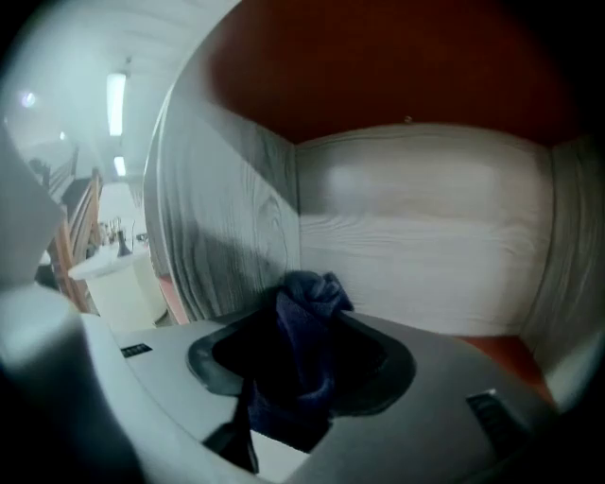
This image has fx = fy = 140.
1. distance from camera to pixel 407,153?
approx. 98 millimetres
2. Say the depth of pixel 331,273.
approx. 158 millimetres
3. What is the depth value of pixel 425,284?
approx. 107 millimetres
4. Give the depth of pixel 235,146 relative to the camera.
approx. 89 millimetres
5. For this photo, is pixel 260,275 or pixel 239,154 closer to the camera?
pixel 239,154
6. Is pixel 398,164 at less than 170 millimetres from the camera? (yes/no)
yes
